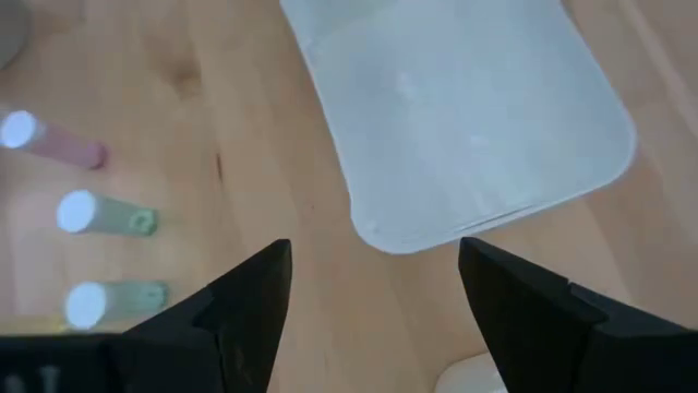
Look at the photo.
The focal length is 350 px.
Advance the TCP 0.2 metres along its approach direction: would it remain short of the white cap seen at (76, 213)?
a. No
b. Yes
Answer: a
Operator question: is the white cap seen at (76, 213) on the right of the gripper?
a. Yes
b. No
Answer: b
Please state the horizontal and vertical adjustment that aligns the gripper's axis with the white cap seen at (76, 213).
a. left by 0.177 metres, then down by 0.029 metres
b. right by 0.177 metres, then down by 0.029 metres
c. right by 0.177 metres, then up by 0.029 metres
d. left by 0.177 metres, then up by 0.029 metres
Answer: a
